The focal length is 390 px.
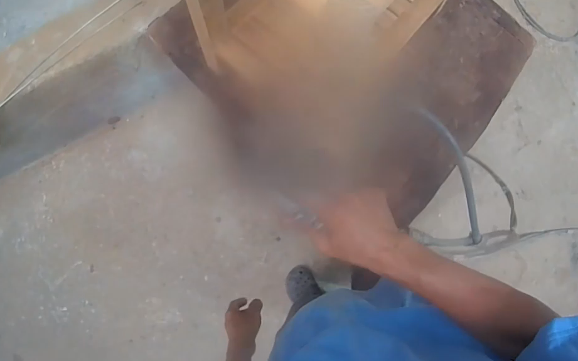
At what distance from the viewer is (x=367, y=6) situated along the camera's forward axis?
1.099ft

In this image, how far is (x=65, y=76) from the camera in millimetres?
1017

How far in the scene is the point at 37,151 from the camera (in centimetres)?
134.3

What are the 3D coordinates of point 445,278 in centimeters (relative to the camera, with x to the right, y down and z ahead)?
(16.4, 10.9, 38.1)

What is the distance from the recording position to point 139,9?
99.0 centimetres

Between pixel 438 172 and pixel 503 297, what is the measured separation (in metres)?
0.427

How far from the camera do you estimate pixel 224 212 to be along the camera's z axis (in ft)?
4.604

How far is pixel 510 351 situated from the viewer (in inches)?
13.41

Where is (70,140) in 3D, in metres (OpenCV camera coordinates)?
(-0.899, -0.135, 1.401)

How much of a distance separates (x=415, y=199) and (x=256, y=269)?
30.35 inches

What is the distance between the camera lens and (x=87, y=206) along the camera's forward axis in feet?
4.568

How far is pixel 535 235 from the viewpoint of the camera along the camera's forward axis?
4.624 feet

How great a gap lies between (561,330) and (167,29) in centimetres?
90.1

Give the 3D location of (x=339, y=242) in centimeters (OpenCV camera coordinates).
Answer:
(5.2, 6.6, 40.4)

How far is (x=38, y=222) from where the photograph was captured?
4.580 ft
